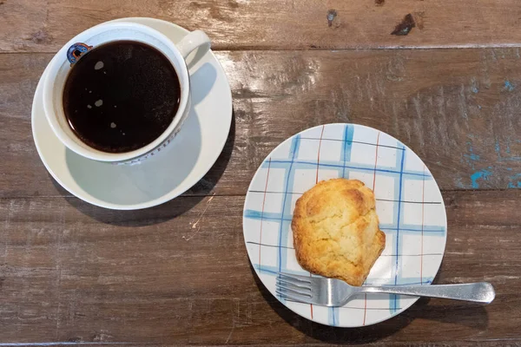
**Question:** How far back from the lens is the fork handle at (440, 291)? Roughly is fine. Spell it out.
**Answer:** Fifty-three centimetres.

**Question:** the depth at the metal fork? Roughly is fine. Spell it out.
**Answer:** Fifty-three centimetres.

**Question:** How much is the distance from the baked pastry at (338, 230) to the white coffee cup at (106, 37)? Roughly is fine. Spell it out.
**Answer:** Twenty-three centimetres.

